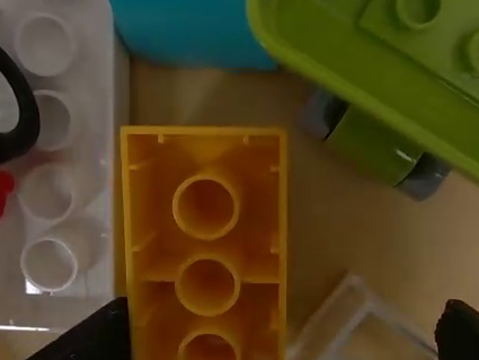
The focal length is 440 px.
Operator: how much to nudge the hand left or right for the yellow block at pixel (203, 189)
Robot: Left by 1.6 centimeters
